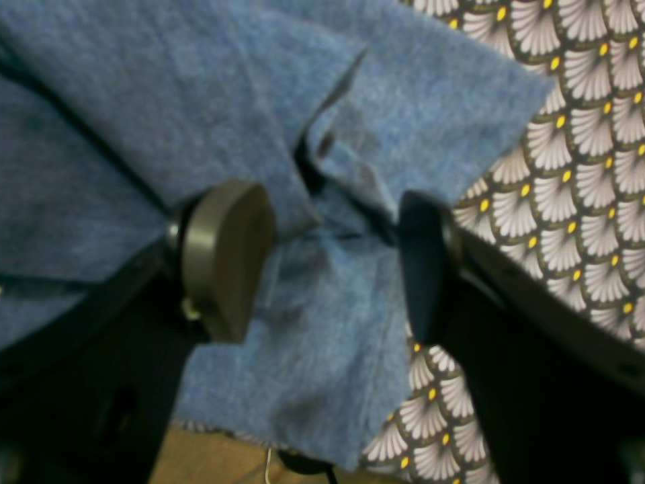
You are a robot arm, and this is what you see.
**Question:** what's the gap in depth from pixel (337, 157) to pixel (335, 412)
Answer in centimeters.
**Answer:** 3.8

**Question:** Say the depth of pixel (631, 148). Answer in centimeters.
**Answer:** 20.3

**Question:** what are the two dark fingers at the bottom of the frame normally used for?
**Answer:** gripping and picking things up

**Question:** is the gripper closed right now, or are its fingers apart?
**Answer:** The fingers are apart, with blue fabric visible in the gap between them.

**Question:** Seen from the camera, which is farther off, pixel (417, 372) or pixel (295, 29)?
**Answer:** pixel (417, 372)

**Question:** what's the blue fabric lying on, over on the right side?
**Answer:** It's lying on a cloth with a repeating fan-like pattern and yellow dots.

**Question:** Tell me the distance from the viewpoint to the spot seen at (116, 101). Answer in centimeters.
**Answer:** 11.9

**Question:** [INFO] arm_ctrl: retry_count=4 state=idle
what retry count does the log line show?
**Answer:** The log shows a retry count of 4.

